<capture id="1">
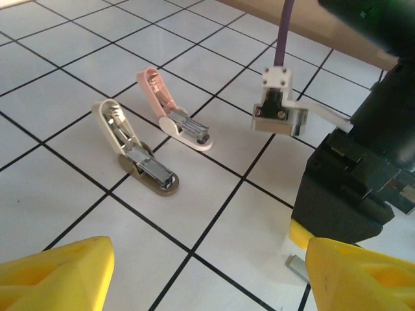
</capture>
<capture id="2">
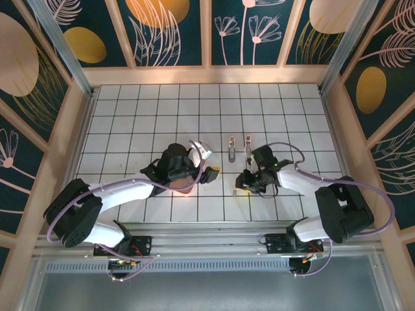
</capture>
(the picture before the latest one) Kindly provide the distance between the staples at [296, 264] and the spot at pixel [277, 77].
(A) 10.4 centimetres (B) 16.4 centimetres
(B)
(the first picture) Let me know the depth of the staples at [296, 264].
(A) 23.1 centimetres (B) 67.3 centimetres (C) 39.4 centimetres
(A)
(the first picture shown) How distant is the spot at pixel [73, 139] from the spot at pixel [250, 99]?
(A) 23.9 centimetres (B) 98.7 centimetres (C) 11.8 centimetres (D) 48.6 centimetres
(A)
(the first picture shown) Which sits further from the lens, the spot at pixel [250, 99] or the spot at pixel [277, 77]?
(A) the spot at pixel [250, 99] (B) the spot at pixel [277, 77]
(A)
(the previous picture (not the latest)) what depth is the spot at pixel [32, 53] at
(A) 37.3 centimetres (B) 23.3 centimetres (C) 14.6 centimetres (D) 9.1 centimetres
(A)
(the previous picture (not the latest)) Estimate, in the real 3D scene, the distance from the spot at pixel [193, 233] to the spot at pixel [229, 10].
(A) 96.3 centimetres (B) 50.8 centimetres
(B)
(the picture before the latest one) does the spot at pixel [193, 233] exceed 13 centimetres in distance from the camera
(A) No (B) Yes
(B)
